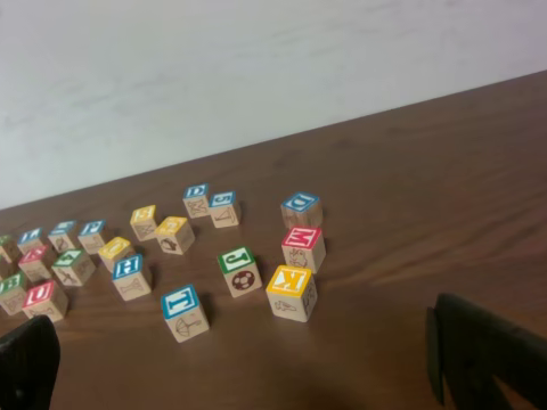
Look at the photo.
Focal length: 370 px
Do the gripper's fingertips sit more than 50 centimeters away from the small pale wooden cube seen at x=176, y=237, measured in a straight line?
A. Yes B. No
B
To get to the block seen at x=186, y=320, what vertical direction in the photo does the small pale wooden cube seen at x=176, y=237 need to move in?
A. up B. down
B
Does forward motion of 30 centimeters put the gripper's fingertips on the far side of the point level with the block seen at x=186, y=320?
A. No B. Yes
B
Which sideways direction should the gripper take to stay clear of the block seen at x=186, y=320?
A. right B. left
A
